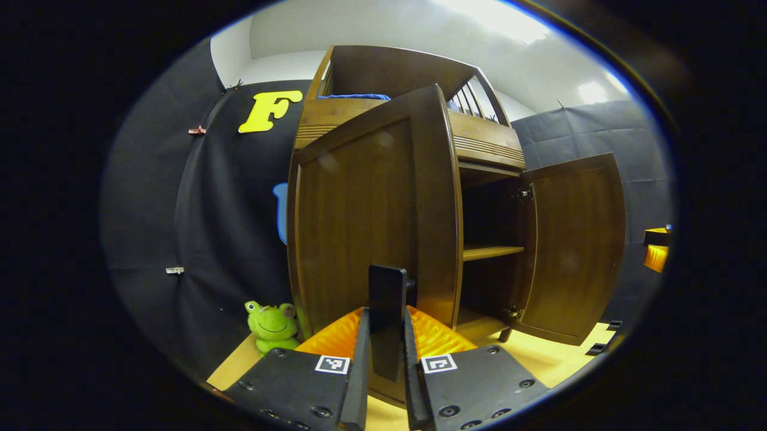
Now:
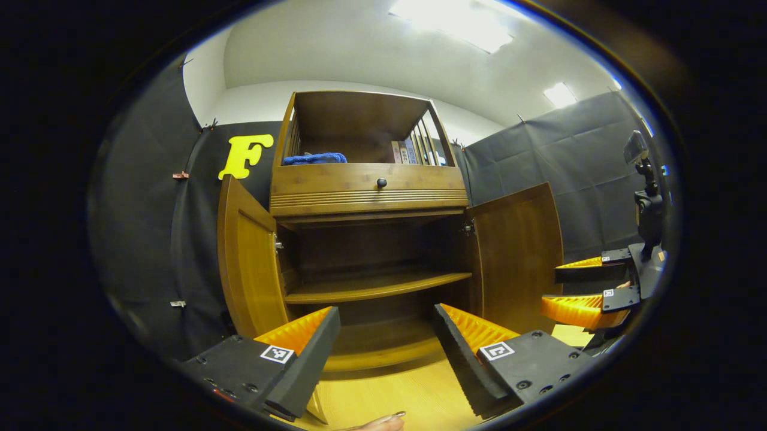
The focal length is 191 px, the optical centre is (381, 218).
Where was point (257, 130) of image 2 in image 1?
[285, 87]
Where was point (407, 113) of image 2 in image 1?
[453, 76]
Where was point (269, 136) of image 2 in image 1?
[298, 92]
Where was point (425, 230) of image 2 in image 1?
[467, 198]
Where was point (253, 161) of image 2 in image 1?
[278, 115]
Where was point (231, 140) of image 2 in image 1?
[256, 96]
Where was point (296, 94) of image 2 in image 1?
[334, 47]
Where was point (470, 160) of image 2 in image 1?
hidden
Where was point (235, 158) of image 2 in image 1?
[259, 112]
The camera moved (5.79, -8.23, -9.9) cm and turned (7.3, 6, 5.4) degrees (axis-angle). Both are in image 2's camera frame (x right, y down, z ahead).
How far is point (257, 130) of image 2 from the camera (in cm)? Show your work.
In image 1: (285, 87)
Lens distortion: too large to triangulate
Depth by eye ≈ 83.3 cm
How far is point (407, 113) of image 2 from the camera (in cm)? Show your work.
In image 1: (453, 76)
Lens distortion: too large to triangulate
Depth by eye ≈ 76.3 cm
